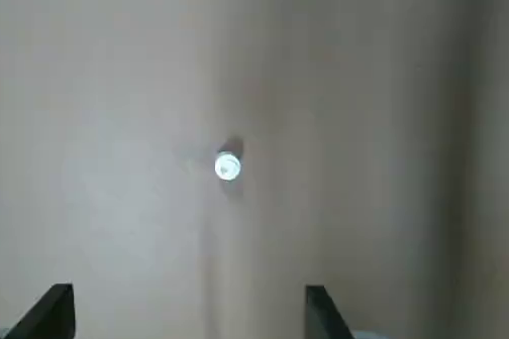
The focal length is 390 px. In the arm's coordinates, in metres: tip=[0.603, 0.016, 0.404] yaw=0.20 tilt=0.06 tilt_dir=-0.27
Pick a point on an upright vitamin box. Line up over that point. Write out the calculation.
Upright vitamin box: at (228, 165)
Going straight down, the gripper lands at: (195, 155)
Offset right in the picture ≈ 0.043 m
Offset up in the picture ≈ -0.007 m
Picture right, in the arm's axes = (cos(yaw), sin(yaw)) = (cos(0.20), sin(0.20)) = (0.980, 0.199)
Picture up, in the arm's axes = (-sin(yaw), cos(yaw)) = (-0.199, 0.980)
Move = offset right × picture right + offset up × picture up = 0.043 × (0.980, 0.199) + (-0.007) × (-0.199, 0.980) = (0.044, 0.002) m
Goal = tip + move = (0.603, 0.016) + (0.044, 0.002) = (0.647, 0.018) m
Distance to move = √(0.044² + 0.002²) = 0.044 m
Lined up before the move (within 0.02 m)? 0.044 ≥ 0.02, so no
